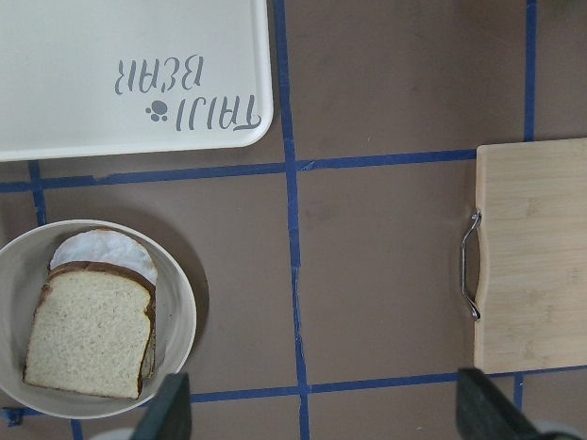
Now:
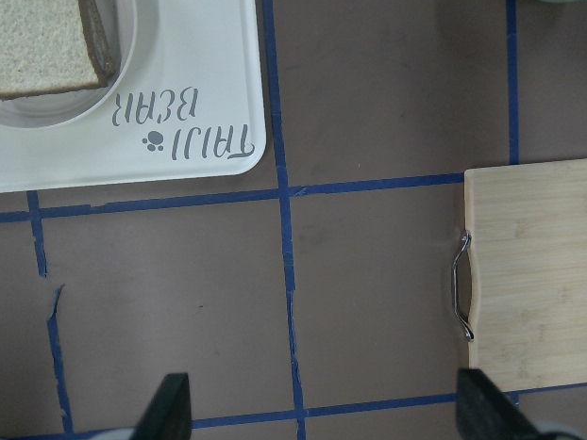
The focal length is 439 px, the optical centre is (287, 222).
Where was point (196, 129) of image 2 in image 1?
[201, 99]
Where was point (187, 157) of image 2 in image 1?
[191, 128]
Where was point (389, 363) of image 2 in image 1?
[393, 341]
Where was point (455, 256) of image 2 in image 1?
[464, 235]
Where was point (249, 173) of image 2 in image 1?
[255, 146]
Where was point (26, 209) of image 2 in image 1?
[28, 179]
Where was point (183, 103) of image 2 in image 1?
[188, 71]
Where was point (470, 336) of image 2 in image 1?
[477, 316]
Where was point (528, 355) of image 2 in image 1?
[534, 336]
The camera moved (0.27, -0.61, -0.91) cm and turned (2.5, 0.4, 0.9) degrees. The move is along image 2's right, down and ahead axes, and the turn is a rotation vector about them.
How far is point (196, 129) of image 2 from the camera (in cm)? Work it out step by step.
Same point in image 1: (201, 99)
Lens distortion: small
Corrected for the turn = (201, 99) rotated by (-2.5, -0.4, -0.9) degrees = (197, 121)
Parallax in y = 121 - 129 = -8 px, too small to triangulate
Depth ≈ 42.5 cm
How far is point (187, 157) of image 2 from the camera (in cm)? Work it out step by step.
Same point in image 1: (191, 128)
Lens distortion: small
Corrected for the turn = (191, 128) rotated by (-2.5, -0.4, -0.9) degrees = (187, 149)
Parallax in y = 149 - 157 = -8 px, too small to triangulate
Depth ≈ 42.8 cm
